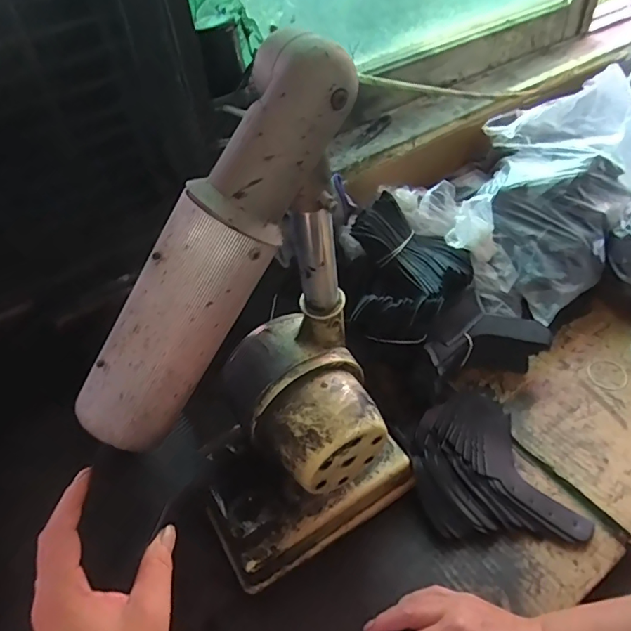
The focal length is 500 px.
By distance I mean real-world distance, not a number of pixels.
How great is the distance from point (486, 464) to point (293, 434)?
25.8 cm

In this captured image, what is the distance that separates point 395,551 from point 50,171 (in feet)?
1.75

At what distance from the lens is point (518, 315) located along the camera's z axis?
67.5 centimetres

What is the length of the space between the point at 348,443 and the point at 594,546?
30.2cm

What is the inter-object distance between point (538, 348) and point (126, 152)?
539 millimetres

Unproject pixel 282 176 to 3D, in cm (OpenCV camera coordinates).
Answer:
(-1.8, -7.6, 27.2)

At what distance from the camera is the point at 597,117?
70.6 cm

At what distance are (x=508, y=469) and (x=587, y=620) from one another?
0.536 ft

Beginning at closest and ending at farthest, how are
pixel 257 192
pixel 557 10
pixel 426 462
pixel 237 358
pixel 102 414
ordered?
pixel 257 192 < pixel 102 414 < pixel 237 358 < pixel 426 462 < pixel 557 10

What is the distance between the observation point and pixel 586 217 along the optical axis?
2.174 feet

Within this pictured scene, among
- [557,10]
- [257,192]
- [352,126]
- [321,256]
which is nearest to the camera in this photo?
[257,192]

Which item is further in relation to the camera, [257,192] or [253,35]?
[253,35]

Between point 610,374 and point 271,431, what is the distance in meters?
0.47

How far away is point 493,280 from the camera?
67.8cm

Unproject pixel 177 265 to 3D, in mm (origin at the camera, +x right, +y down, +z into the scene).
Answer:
(-77, -28, 278)

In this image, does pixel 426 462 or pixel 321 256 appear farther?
pixel 426 462

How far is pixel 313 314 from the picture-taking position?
0.44m

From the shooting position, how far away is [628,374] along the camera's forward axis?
0.64m

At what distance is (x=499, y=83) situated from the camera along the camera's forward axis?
2.977ft

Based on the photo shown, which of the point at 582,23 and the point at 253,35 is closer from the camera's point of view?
the point at 253,35

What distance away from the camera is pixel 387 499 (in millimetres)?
536

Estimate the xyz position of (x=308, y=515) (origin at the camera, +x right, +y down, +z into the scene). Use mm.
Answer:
(-7, 202, 500)

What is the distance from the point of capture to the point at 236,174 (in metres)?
0.27
